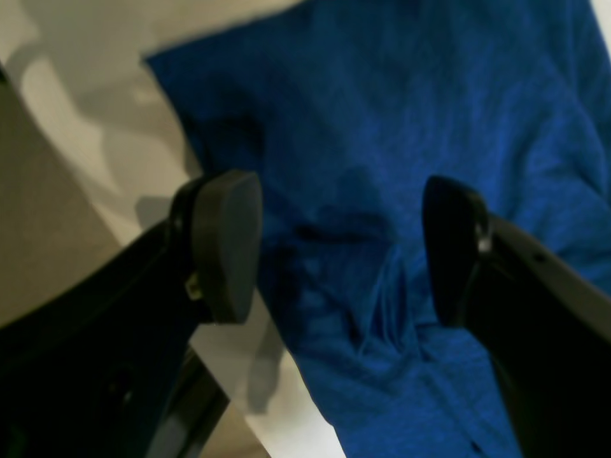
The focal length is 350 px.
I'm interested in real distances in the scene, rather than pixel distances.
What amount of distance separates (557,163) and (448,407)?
6.05 inches

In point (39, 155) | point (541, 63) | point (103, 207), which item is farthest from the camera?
point (39, 155)

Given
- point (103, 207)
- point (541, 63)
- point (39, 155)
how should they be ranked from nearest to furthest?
point (541, 63)
point (103, 207)
point (39, 155)

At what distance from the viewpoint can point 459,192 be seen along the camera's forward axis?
0.088 metres

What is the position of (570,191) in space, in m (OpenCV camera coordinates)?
(0.142, -0.020, 0.174)

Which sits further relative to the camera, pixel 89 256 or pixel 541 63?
pixel 89 256

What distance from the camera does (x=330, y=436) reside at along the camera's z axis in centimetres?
22.9

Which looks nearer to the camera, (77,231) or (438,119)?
(438,119)

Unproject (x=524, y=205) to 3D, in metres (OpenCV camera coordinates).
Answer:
(0.119, -0.013, 0.178)

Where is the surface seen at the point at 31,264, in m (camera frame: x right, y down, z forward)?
(-0.794, 0.105, 1.089)

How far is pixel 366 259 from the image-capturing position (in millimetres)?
193

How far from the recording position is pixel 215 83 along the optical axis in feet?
0.634

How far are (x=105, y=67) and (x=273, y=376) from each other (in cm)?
20.5

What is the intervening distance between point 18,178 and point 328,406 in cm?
117.6

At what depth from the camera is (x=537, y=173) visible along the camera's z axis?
175 mm

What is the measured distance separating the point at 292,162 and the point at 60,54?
141mm

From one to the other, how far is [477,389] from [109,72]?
27.6cm

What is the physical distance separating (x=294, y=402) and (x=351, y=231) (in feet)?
0.395

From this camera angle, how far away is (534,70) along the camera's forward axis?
166 millimetres

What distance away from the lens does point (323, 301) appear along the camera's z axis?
20.5 centimetres

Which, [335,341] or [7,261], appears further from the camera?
[7,261]

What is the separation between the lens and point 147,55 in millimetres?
196

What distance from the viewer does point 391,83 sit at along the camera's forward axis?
0.581ft
